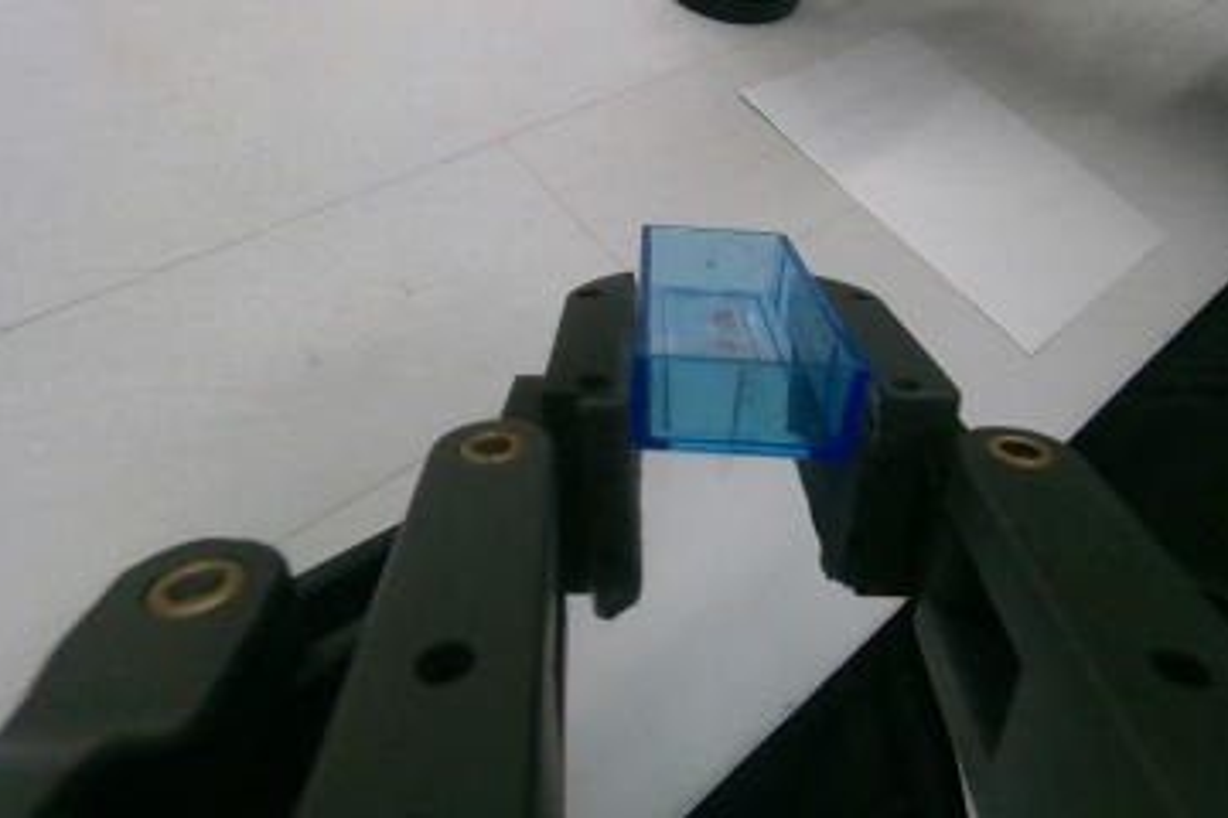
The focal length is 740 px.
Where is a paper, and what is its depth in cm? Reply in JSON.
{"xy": [1018, 226], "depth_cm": 28.3}
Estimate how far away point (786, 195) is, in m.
0.27
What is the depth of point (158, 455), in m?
0.18
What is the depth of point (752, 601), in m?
0.19
